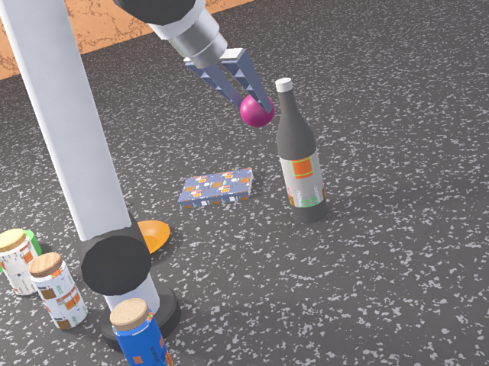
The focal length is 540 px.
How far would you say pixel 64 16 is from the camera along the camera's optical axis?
28.42 inches

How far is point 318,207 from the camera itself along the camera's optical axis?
1117 mm

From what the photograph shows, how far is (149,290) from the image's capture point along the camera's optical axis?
91.8 cm

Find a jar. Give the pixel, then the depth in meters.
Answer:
[58,290], 0.964 meters

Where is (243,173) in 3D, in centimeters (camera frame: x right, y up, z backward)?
(-0.3, 2.4, -135.5)

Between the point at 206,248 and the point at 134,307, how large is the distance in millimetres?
365

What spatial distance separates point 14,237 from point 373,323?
2.360 ft

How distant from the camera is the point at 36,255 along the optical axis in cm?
113.5

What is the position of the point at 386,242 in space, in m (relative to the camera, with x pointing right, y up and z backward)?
(0.266, -0.112, -1.013)

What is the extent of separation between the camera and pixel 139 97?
2.240 meters

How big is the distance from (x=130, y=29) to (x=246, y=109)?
2773mm

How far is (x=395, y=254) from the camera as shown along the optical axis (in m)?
0.978

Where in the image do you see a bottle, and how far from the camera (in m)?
(299, 159), 1.060 m

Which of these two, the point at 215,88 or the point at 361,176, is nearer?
the point at 215,88

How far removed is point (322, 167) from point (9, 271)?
2.429 ft

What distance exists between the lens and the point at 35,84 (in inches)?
28.71

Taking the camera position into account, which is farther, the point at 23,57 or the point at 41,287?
the point at 41,287

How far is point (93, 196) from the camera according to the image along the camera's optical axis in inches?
31.76

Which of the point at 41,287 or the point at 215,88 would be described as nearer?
the point at 215,88
